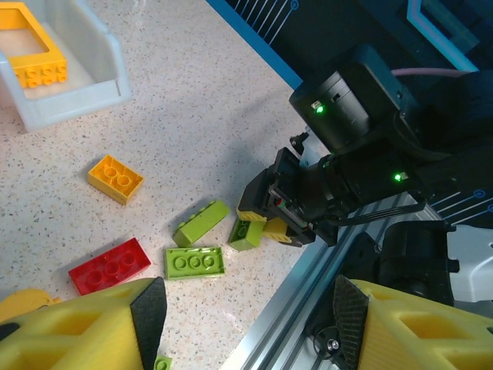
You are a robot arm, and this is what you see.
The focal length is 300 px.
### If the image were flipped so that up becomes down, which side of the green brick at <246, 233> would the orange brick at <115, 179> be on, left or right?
Left

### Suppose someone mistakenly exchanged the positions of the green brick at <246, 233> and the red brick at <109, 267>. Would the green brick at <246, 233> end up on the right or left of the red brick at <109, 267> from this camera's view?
Left

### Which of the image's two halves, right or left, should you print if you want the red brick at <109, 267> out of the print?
Right

